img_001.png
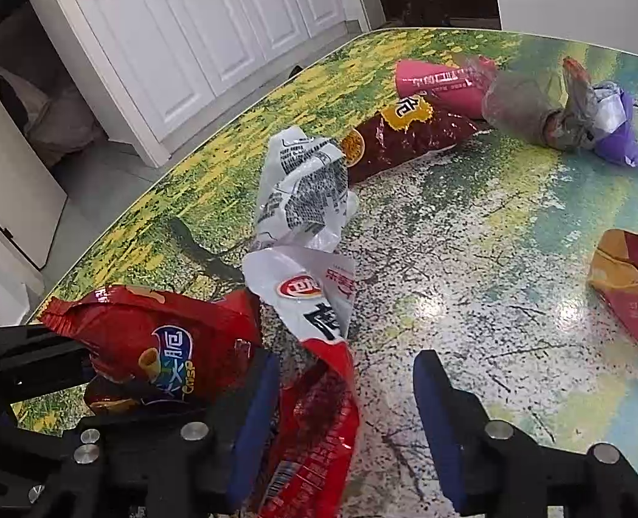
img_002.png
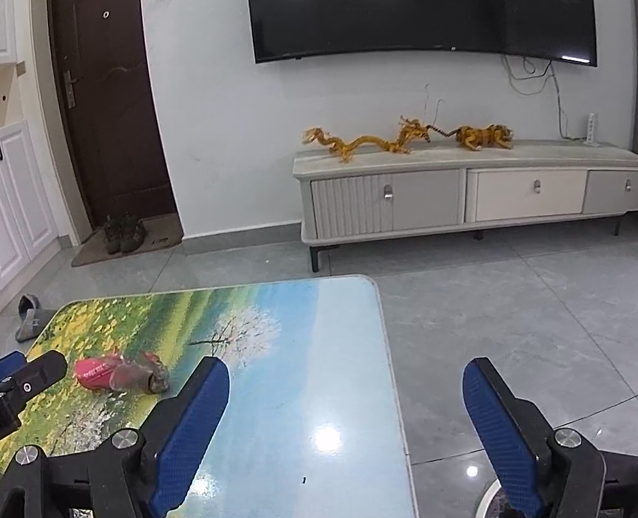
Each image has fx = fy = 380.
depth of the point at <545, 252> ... 140 cm.
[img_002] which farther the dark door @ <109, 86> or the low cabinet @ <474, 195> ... The dark door.
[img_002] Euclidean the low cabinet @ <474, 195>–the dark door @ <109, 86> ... 216 cm.
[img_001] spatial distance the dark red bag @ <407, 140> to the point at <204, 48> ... 169 cm.
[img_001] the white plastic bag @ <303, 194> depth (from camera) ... 17 cm.
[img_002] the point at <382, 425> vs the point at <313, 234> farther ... The point at <313, 234>.
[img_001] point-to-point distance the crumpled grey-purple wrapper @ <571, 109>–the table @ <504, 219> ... 8 cm.
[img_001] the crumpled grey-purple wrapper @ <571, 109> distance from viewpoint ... 15 cm.
